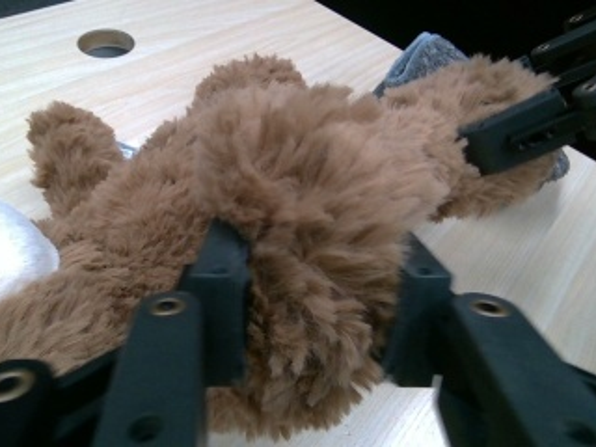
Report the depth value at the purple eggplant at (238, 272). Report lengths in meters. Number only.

no purple eggplant in this image

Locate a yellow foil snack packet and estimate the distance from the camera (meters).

no yellow foil snack packet in view

Estimate the camera's range to the spot at (555, 328). Report lengths in meters. Number only.

0.261

Estimate how far from the lens the spot at (472, 155) is. Report lengths in meters. Number only.

0.180

Find the bear. Give the pixel, then the depth in meters.

(293, 159), 0.089 meters

